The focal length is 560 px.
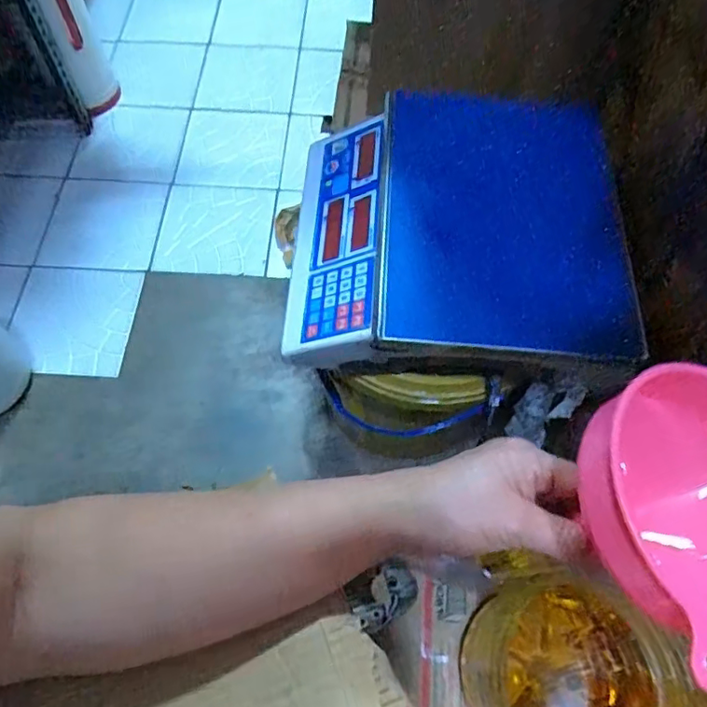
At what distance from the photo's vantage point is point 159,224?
103.9cm

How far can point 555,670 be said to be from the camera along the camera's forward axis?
67.4 centimetres

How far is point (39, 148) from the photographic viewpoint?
41.95 inches

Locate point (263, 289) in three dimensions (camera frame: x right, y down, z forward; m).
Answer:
(-0.156, -0.111, 0.974)

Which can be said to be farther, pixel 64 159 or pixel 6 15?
pixel 64 159

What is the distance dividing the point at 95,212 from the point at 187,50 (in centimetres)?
43.9

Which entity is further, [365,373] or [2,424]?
[2,424]

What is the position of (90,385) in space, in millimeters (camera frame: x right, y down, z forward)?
(-410, 50, 878)

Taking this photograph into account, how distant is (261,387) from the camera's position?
0.89 m

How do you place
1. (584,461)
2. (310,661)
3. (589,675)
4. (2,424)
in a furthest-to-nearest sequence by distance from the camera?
(2,424) > (589,675) > (310,661) > (584,461)

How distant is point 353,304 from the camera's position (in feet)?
1.68

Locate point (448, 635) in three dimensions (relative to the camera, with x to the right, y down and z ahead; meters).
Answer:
(0.121, 0.361, 0.719)

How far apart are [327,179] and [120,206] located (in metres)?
0.64

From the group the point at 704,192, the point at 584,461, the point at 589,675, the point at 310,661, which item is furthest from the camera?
the point at 589,675

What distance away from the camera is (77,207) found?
1.10m

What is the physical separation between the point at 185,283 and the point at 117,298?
11.5 cm

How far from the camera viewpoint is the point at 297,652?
306 millimetres

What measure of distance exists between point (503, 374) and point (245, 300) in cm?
55.9

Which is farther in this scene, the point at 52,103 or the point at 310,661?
the point at 52,103

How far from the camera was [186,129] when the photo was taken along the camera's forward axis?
1066 millimetres

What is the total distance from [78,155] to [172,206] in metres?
0.24

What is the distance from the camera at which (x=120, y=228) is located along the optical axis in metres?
1.05

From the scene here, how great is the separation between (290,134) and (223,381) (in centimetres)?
51.9
